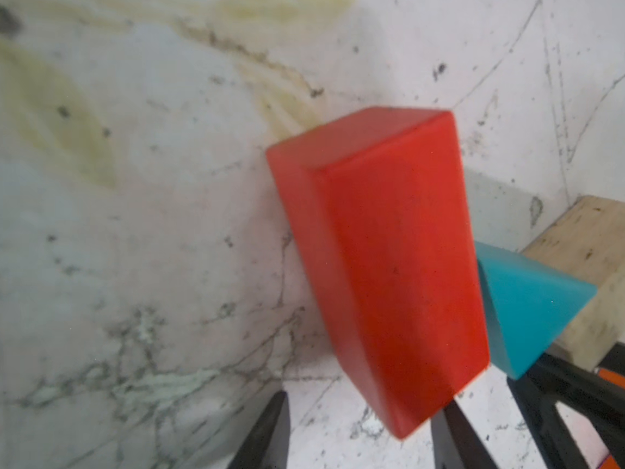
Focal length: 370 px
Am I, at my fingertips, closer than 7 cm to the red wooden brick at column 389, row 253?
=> yes
